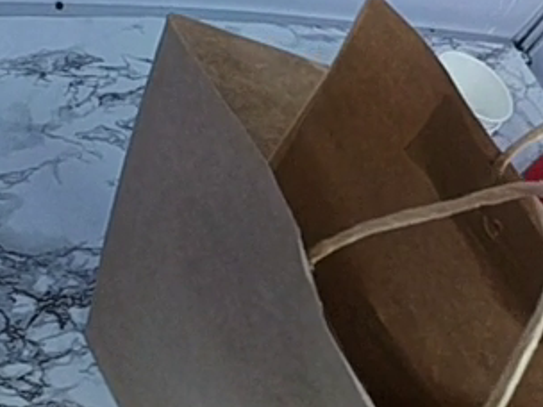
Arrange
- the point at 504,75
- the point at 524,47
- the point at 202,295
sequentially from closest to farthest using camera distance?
1. the point at 202,295
2. the point at 504,75
3. the point at 524,47

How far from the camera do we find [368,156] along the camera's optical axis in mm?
233

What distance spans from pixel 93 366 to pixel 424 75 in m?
0.323

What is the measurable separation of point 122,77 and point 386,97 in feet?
1.339

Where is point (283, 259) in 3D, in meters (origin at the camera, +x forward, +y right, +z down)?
(0.174, 0.003, 0.016)

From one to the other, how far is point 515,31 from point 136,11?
25.46 inches

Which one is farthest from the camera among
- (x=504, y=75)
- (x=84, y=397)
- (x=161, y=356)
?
(x=504, y=75)

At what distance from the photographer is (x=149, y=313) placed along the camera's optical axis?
284mm

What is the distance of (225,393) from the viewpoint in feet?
0.777

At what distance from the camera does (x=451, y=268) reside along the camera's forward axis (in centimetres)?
23.7

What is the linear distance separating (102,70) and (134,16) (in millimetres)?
96

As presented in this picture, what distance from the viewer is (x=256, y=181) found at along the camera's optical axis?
17.4 centimetres

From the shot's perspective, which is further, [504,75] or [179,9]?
[504,75]

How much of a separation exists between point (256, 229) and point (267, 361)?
4.9cm

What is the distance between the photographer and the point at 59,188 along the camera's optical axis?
0.492m

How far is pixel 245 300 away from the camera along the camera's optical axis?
0.653 feet

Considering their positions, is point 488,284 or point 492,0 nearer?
point 488,284

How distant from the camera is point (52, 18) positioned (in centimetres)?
58.8

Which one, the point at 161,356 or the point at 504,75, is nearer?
the point at 161,356

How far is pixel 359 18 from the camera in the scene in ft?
0.758

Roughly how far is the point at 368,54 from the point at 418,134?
3.8 cm

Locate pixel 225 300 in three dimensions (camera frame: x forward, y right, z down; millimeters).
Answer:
(212, -16, 34)

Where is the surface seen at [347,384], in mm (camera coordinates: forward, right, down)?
(159, 20, 49)
